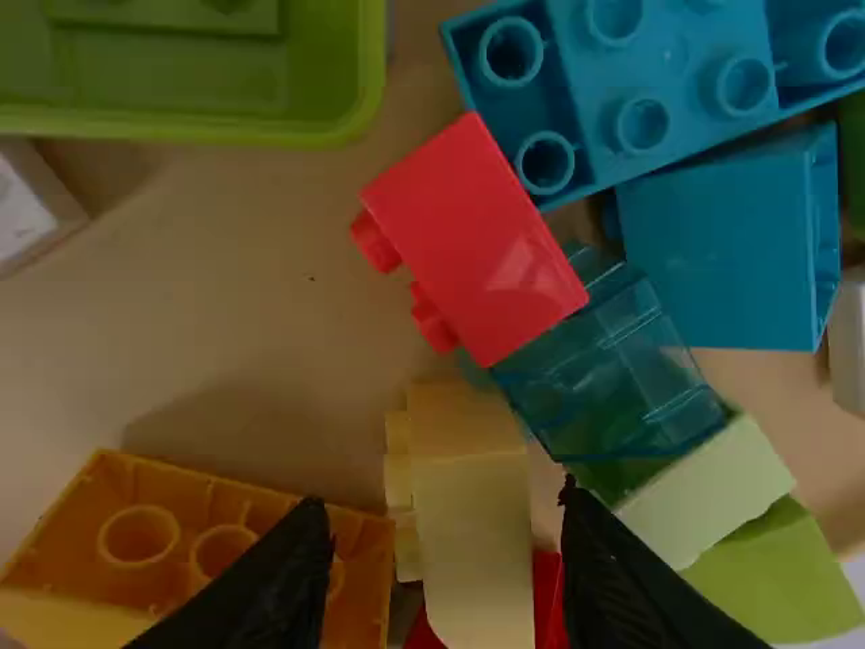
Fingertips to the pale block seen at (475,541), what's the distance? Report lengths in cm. 0.9 cm.
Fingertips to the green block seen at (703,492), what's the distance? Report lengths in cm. 4.5 cm.
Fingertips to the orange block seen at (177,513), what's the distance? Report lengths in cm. 5.8 cm.
